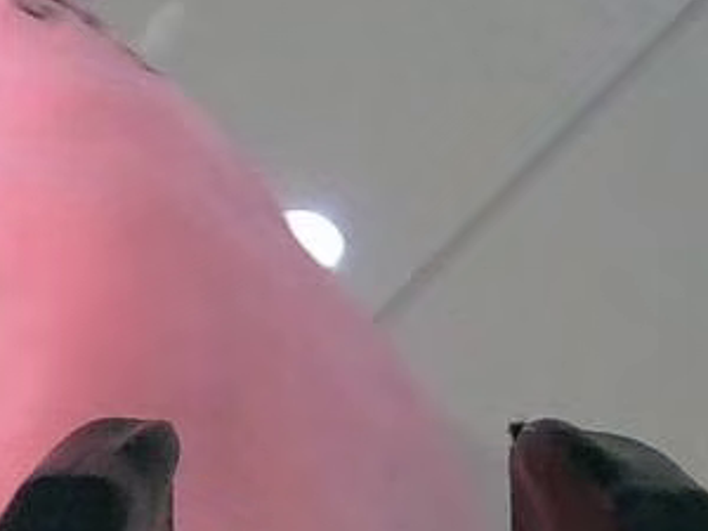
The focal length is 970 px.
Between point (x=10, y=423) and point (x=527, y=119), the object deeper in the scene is point (x=527, y=119).
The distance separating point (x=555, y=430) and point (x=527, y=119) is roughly 559 mm.
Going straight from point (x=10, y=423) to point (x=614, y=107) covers 563 mm.
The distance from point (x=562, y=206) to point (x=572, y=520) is 529 mm.
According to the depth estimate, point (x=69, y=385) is 154 mm from the camera.
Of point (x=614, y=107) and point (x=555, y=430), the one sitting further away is point (x=614, y=107).
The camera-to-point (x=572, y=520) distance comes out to 86 mm.
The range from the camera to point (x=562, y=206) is 601 mm.
